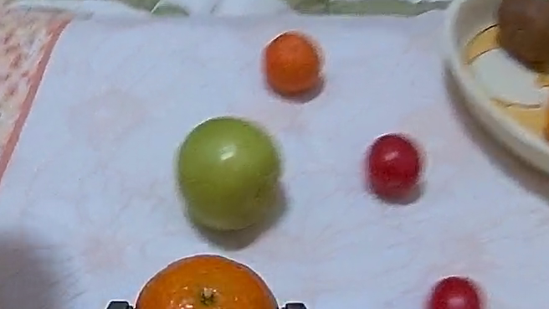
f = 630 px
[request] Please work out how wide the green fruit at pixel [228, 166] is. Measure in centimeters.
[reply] About 4.7 centimeters.
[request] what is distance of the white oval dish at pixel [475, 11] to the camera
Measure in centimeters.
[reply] About 38.7 centimeters.
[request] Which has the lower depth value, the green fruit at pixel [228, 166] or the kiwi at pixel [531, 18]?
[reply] The green fruit.
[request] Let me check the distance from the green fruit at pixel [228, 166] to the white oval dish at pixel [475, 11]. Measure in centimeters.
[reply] About 23.0 centimeters.
